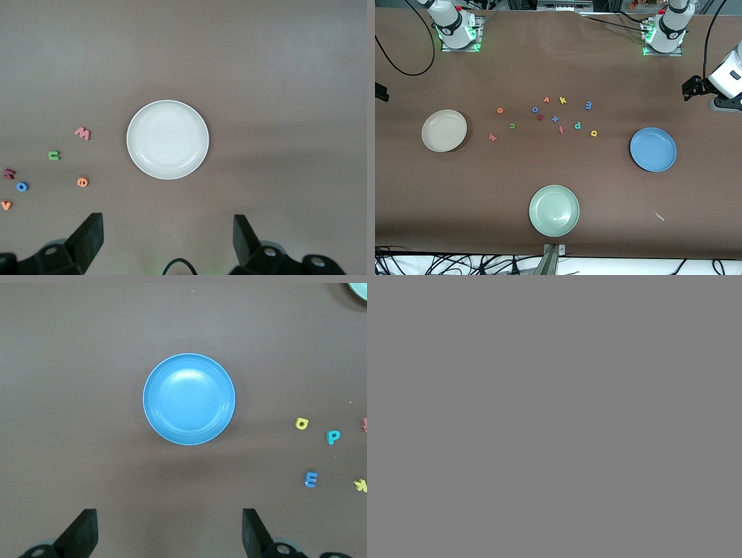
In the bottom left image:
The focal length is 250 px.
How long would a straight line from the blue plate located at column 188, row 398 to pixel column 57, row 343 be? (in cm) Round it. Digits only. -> 31
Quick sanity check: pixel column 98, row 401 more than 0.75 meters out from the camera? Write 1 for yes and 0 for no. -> 0
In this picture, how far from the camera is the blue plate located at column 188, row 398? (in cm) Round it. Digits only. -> 55
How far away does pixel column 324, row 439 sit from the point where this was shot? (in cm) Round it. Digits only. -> 56
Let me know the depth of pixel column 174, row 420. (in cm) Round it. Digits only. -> 55
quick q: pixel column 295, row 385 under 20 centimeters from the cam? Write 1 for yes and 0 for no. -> 0
